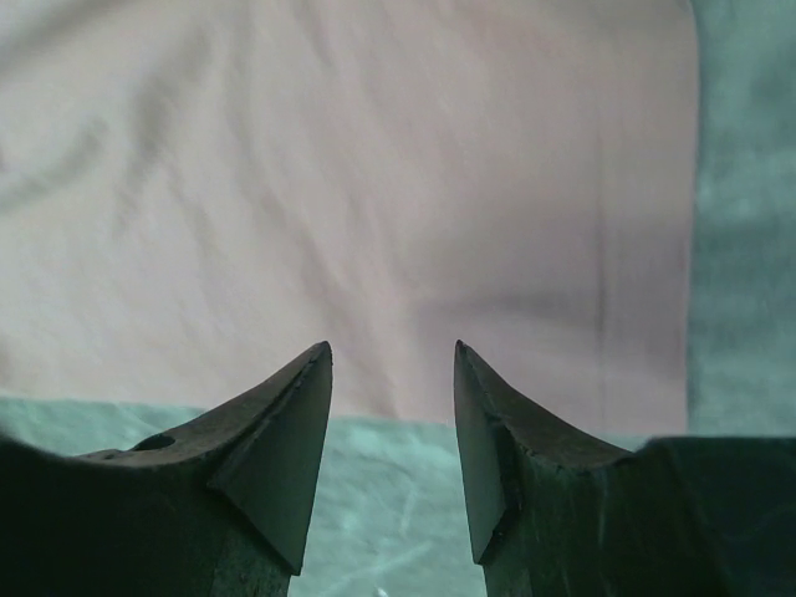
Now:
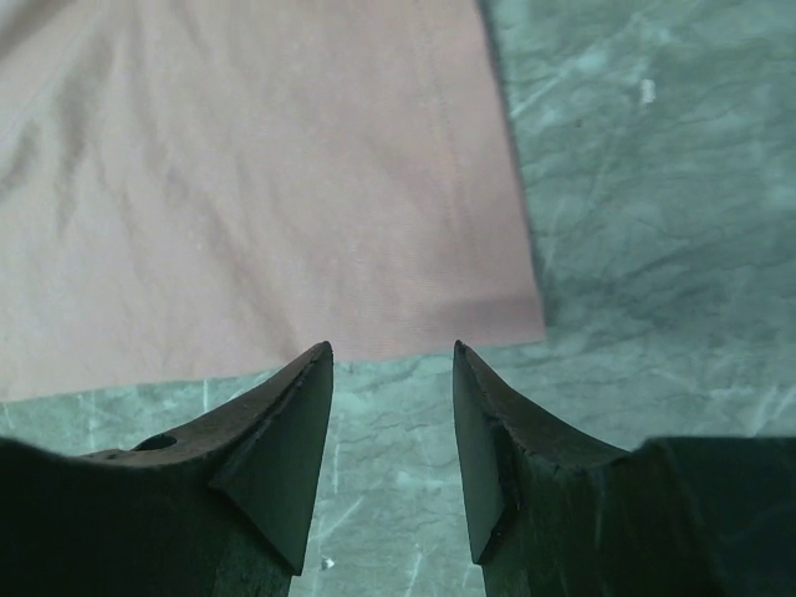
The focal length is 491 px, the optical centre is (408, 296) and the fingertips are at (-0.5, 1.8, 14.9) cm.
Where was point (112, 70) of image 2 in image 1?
[207, 72]
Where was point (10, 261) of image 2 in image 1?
[49, 258]
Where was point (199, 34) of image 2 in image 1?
[326, 47]
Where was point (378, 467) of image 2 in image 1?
[455, 517]
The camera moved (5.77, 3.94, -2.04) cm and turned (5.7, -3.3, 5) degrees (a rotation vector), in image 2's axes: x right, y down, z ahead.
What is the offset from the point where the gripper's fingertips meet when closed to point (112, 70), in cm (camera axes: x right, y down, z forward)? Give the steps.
Match in image 1: (207, 72)
Lens distortion: small
With the camera's turn undone = (207, 72) rotated by (-5.7, 3.3, -5) degrees = (230, 149)
Disparity in x = 230 - 112 = 118 px
Pixels from centre = 230 - 408 = -178 px
Depth = (focal length * move right - pixels from centre * move ahead) / disparity = (491 * 5.77 - (-178) * (-2.04)) / 118 = (2833.07 - 363.12) / 118 = 2469.95 / 118 = 20.9 cm
Right of the camera ≈ -12.8 cm
Down from the camera ≈ -9.8 cm
Offset = (right, down, depth) - fingertips = (-12.8, -9.8, 20.9) - (-0.5, 1.8, 14.9) = (-12.3, -11.6, 6.0) cm
Between the fingers? no
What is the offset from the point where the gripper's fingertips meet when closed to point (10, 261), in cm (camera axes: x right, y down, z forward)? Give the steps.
Match in image 1: (49, 258)
Lens distortion: small
With the camera's turn undone = (49, 258) rotated by (-5.7, 3.3, -5) degrees = (91, 336)
Disparity in x = 91 - 10 = 81 px
Pixels from centre = 91 - 408 = -317 px
Depth = (focal length * move right - pixels from centre * move ahead) / disparity = (491 * 5.77 - (-317) * (-2.04)) / 81 = (2833.07 - 646.68) / 81 = 2186.39 / 81 = 27.0 cm
Right of the camera ≈ -22.2 cm
Down from the camera ≈ -1.9 cm
Offset = (right, down, depth) - fingertips = (-22.2, -1.9, 27.0) - (-0.5, 1.8, 14.9) = (-21.7, -3.7, 12.1) cm
Between the fingers? no
